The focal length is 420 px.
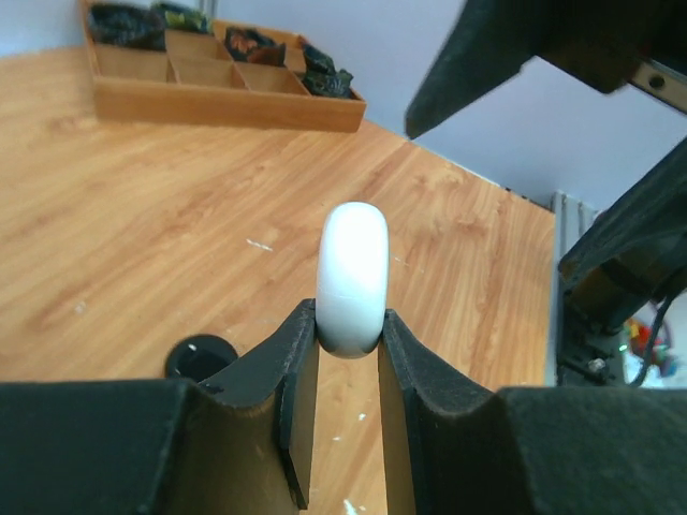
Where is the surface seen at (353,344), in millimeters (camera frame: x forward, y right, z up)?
(116, 1, -23)

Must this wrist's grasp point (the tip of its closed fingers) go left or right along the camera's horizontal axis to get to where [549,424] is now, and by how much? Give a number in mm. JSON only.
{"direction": "right", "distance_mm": 16}

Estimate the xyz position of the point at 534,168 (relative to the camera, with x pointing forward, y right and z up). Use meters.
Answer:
(0.719, 0.317, 0.159)

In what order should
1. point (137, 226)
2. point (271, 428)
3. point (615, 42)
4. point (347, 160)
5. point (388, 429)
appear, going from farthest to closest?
1. point (347, 160)
2. point (137, 226)
3. point (615, 42)
4. point (388, 429)
5. point (271, 428)

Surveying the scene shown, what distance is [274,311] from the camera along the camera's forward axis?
13.78 inches

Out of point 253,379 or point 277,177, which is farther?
point 277,177

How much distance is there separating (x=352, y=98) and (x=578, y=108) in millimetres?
351

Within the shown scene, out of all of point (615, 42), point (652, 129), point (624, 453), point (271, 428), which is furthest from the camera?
point (652, 129)

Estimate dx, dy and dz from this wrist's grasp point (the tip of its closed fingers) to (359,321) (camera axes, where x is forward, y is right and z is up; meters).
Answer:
(-0.037, 0.003, 0.002)

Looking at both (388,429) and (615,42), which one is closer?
(388,429)

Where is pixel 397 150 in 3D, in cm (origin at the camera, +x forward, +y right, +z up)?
(64.4, 7.3, 17.0)

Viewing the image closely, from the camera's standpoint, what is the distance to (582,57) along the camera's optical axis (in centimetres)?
17.3

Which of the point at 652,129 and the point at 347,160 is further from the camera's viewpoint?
the point at 652,129

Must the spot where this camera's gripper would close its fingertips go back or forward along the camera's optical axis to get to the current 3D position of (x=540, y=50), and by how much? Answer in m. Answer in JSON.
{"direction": "forward", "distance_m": 0.036}

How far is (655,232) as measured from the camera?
0.131m

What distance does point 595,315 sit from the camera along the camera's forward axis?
0.446m

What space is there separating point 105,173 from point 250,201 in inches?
5.56

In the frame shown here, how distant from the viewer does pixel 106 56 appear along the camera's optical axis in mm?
492

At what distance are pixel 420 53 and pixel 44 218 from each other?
0.595 m

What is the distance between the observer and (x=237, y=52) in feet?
1.910

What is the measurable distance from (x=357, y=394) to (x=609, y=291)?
0.957ft

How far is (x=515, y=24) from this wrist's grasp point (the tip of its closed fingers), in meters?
0.128

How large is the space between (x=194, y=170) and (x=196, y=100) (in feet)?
0.335

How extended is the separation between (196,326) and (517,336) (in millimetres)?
304

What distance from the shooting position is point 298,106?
22.19 inches

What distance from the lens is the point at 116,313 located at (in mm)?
304

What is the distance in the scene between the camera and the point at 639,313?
0.508 metres
